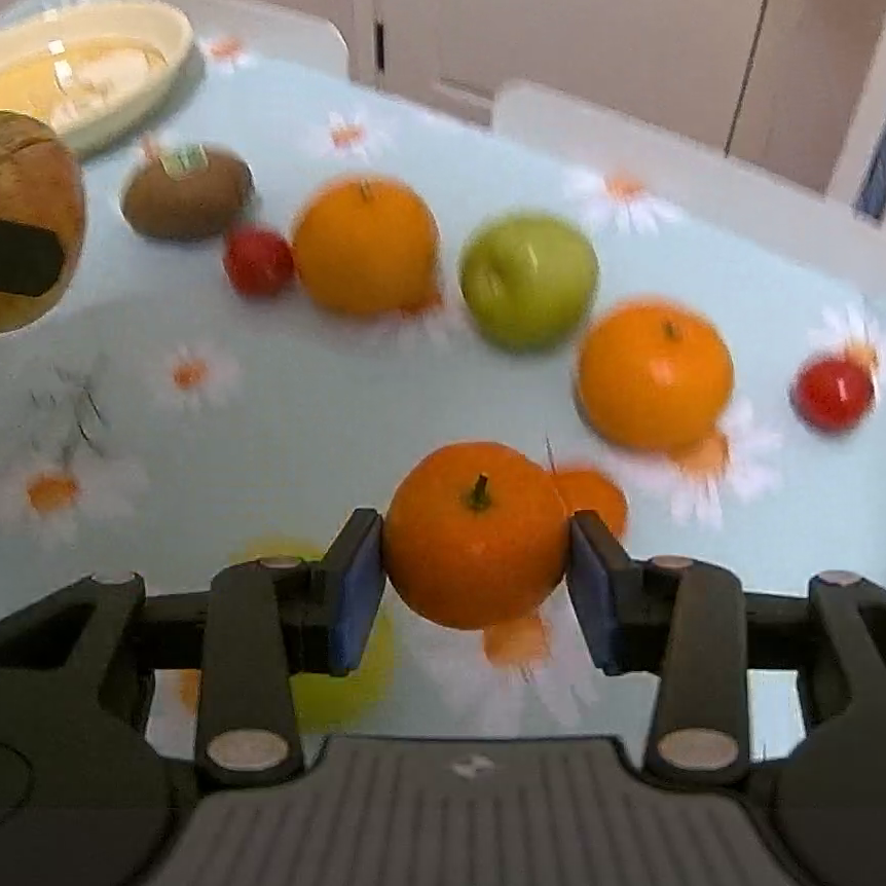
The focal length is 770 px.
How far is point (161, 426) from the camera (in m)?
0.279
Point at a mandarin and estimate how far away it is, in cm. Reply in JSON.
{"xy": [476, 538], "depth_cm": 12.8}
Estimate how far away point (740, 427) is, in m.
0.292
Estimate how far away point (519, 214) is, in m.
0.300
